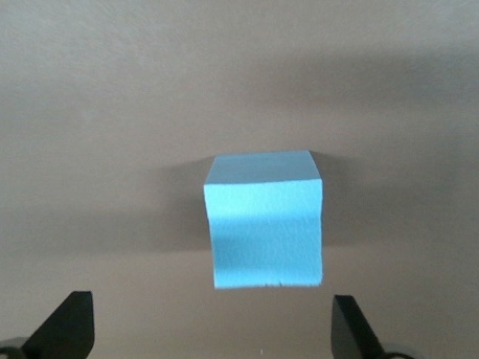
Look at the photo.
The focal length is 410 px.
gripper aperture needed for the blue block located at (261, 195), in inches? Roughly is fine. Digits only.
2
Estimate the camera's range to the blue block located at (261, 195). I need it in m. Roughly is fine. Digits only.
0.19
